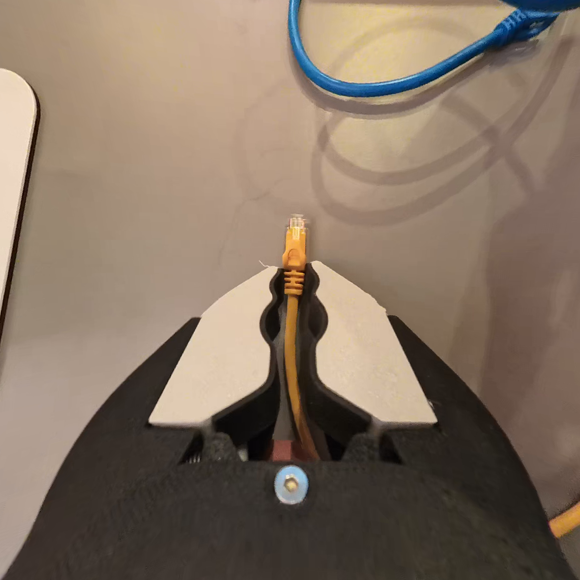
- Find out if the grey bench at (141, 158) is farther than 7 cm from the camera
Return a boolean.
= True
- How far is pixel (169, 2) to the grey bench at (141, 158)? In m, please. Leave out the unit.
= 0.099
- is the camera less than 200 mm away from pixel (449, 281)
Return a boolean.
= True
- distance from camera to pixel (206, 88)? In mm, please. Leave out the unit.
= 162
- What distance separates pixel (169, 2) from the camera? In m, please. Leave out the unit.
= 0.170
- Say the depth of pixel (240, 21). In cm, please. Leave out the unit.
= 16.5
